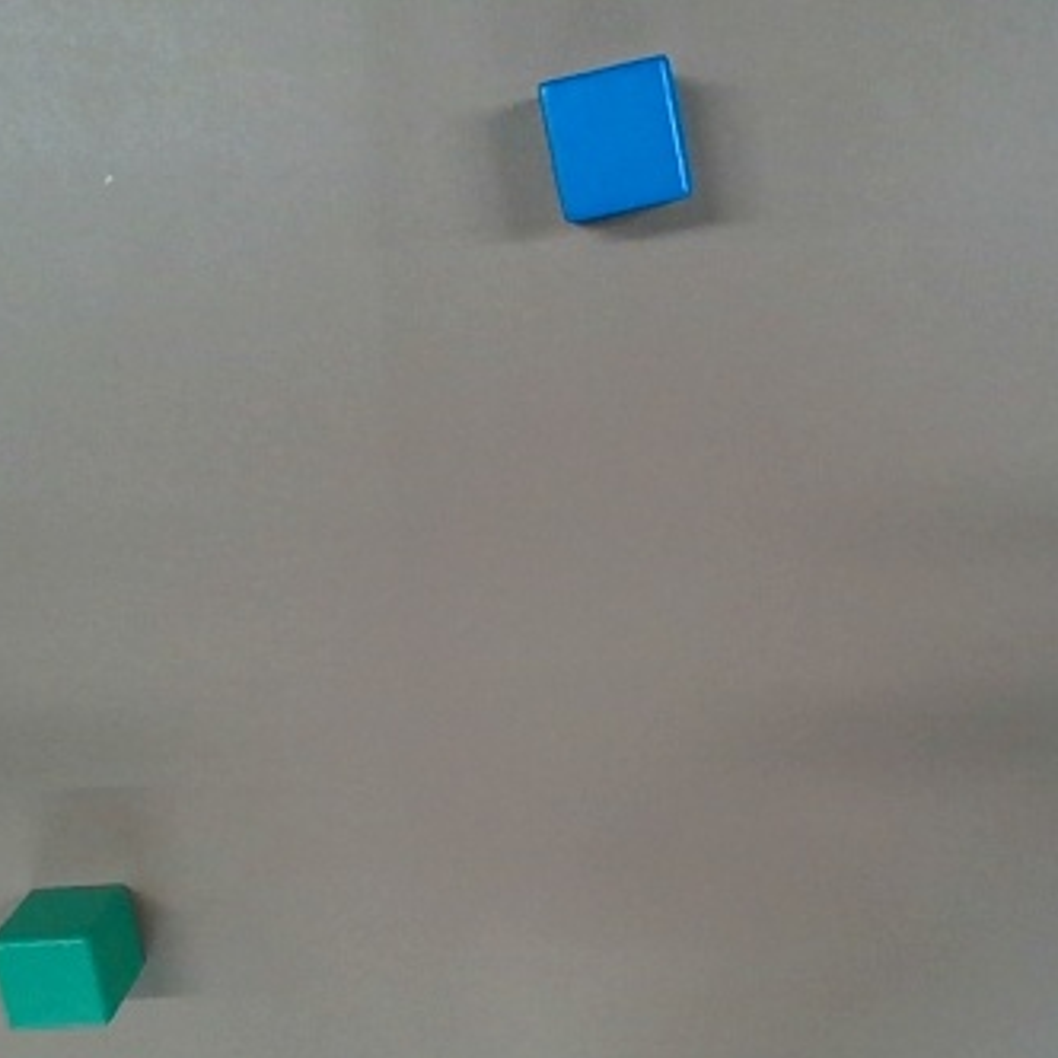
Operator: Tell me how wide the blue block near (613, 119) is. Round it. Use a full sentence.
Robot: The blue block near (613, 119) measures 5 centimetres across.
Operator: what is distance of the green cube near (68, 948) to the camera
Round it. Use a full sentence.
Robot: Looking through the camera, the green cube near (68, 948) is about 57 centimetres away.
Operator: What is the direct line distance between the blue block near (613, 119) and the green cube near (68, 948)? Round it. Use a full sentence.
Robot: A straight line from the blue block near (613, 119) to the green cube near (68, 948) would be 43 centimetres long.
